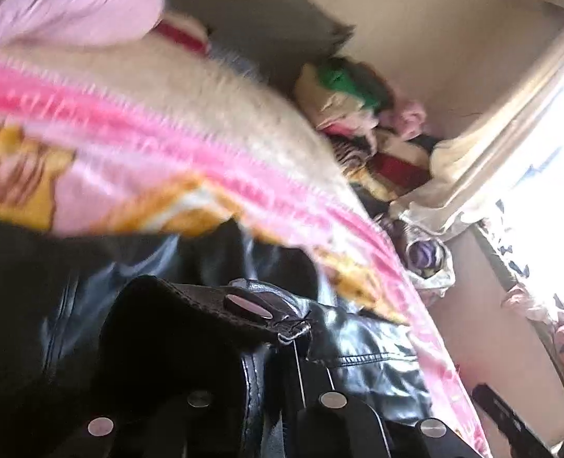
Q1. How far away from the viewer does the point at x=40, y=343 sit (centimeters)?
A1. 14.3

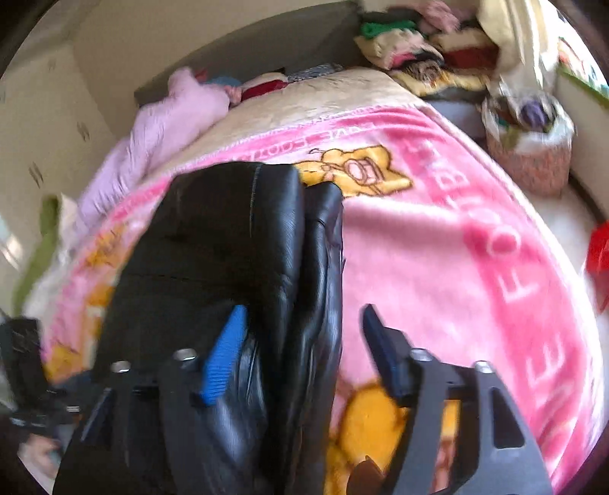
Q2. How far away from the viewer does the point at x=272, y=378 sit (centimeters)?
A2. 10.5

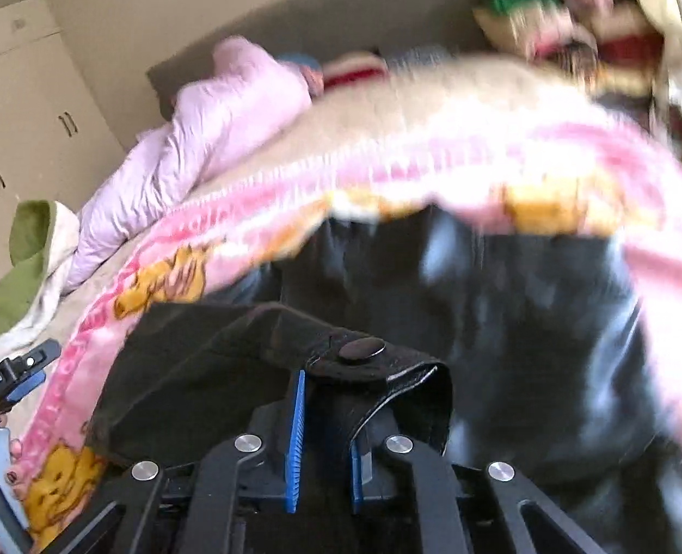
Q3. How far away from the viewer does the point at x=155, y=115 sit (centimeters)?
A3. 204.8

